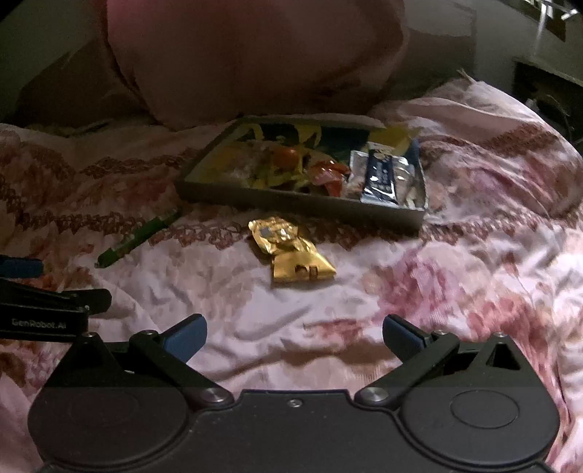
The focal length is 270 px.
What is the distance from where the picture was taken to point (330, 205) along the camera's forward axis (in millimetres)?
329

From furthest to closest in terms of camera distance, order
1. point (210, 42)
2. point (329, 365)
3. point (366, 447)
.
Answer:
point (210, 42)
point (329, 365)
point (366, 447)

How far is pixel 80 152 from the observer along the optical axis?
515mm

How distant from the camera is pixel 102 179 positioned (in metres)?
0.44

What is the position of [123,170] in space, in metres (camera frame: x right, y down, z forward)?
(-0.346, -0.163, 0.458)

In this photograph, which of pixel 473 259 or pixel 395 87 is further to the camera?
pixel 395 87

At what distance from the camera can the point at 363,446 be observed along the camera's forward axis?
4.1 cm

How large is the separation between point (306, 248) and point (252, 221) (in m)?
0.07

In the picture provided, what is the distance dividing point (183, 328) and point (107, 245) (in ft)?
0.99

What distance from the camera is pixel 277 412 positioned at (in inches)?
2.04

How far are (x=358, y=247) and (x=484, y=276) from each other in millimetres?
164

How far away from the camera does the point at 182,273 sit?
11.37 inches

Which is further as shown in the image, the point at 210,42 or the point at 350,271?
the point at 210,42

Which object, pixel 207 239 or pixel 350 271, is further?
pixel 207 239

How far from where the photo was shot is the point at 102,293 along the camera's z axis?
0.561 feet

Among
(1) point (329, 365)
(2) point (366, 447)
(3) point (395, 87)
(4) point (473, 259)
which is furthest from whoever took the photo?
(3) point (395, 87)

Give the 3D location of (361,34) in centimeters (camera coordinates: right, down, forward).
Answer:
(16.7, -54.2, 50.5)

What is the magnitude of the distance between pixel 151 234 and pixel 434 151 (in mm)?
472

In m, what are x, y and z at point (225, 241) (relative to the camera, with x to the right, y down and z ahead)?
(-0.083, -0.012, 0.325)

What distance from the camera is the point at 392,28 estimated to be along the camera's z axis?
1.443ft

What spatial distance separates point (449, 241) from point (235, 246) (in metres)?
0.27

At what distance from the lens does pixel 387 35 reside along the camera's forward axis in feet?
1.52

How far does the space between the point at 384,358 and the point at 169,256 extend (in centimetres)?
26.1
